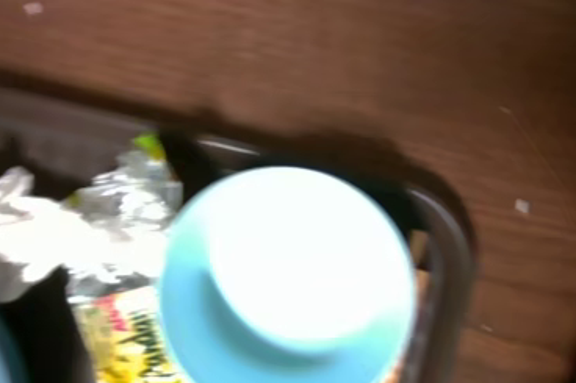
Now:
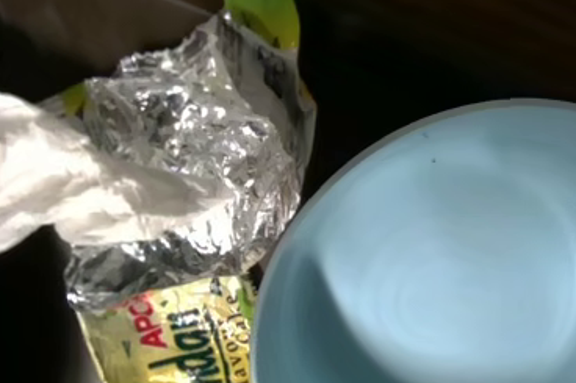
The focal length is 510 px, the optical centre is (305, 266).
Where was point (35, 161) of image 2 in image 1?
[53, 229]
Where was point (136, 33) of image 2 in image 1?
[106, 164]
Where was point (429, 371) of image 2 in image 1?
[290, 338]
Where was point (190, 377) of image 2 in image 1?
[142, 347]
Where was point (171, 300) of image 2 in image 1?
[129, 303]
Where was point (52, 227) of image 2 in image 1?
[63, 265]
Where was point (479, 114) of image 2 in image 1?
[249, 181]
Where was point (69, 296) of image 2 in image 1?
[72, 299]
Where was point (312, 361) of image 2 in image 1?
[209, 331]
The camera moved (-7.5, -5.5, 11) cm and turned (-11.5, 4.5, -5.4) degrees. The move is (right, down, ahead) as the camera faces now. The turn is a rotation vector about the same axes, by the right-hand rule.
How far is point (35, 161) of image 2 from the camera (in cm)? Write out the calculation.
In image 1: (53, 229)
Lens distortion: small
With the camera's turn undone = (53, 229) rotated by (11.5, -4.5, 5.4) degrees = (-1, 91)
Disparity in y = 91 - 161 = -70 px
Pixels from centre = 91 - 266 = -175 px
Depth = (focal length × move down - pixels from centre × move ahead) / disparity = (510 × (-5.5) - (-175) × 11) / (-70) = (-2805 - (-1925)) / (-70) = -880 / (-70) = 12.6 cm
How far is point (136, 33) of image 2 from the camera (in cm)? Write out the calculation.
In image 1: (106, 164)
Lens distortion: small
With the camera's turn undone = (106, 164) rotated by (11.5, -4.5, 5.4) degrees = (59, 23)
Disparity in x = 59 - 136 = -77 px
Pixels from centre = 59 - 305 = -246 px
Depth = (focal length × move right - pixels from centre × move ahead) / disparity = (510 × (-7.5) - (-246) × 11) / (-77) = (-3825 - (-2706)) / (-77) = -1119 / (-77) = 14.5 cm
